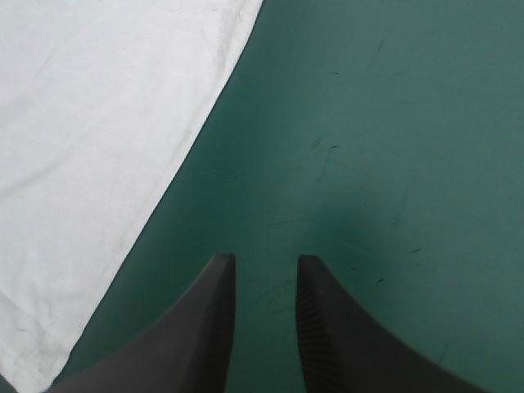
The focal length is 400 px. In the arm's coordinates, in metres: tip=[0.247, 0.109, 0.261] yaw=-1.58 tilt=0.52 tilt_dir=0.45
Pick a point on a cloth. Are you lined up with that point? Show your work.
Cloth: at (111, 85)
Spot straight below the gripper: (321, 246)
Offset right in the image ~ -0.177 m
Offset up in the image ~ 0.130 m
Image right, in the arm's axes = (cos(yaw), sin(yaw)) = (cos(-1.58), sin(-1.58)) = (-0.009, -1.000)
Image up, in the arm's axes = (-sin(yaw), cos(yaw)) = (1.000, -0.009)
Move = offset right * image right + offset up * image up = -0.177 * (-0.009, -1.000) + 0.130 * (1.000, -0.009) = (0.132, 0.176) m
New position = tip + move = (0.247, 0.109) + (0.132, 0.176) = (0.379, 0.285) m
Distance to move = sqrt(0.132**2 + 0.176**2) = 0.220 m
Lined up (within 0.02 m)? 0.220 >= 0.02, so no
